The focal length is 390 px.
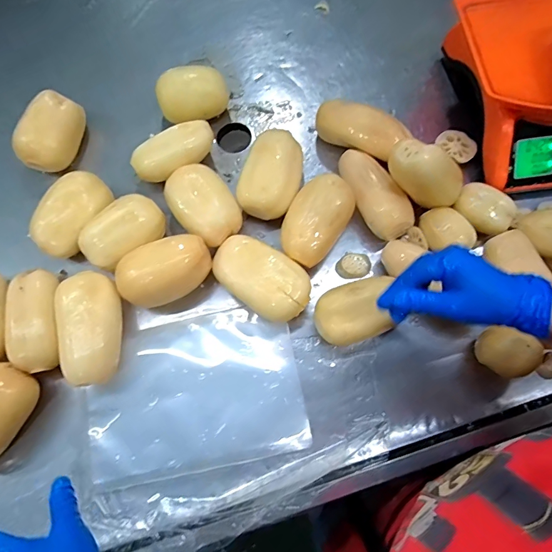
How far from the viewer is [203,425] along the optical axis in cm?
52.2

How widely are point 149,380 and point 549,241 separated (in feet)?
1.860

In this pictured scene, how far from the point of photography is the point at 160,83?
0.607m

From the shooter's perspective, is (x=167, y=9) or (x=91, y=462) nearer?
(x=91, y=462)

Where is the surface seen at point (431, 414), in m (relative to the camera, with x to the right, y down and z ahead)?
(0.206, 0.183, 0.522)

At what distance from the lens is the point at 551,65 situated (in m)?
0.528

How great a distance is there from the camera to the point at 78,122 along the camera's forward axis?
63.3cm

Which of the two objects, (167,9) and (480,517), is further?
(167,9)

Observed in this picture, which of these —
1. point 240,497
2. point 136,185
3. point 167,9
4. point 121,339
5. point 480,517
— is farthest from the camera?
point 167,9

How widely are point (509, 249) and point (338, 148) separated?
28.8 centimetres

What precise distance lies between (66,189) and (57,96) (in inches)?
6.70

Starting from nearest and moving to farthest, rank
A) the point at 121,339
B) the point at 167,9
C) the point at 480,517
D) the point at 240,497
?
the point at 480,517
the point at 240,497
the point at 121,339
the point at 167,9

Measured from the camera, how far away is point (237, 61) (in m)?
0.708

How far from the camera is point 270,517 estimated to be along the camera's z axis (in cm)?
46.3

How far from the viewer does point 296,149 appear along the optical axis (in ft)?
1.939

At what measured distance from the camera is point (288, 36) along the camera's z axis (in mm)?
724

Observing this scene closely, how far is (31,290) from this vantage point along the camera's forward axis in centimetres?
53.0

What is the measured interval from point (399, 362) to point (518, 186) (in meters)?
0.308

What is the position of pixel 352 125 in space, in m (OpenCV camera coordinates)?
(0.113, -0.223, 0.585)

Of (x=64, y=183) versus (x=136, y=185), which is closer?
(x=64, y=183)

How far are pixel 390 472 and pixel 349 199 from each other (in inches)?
13.97

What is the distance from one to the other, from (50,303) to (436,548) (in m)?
0.514

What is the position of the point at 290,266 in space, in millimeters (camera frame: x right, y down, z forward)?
(19, -12, 521)
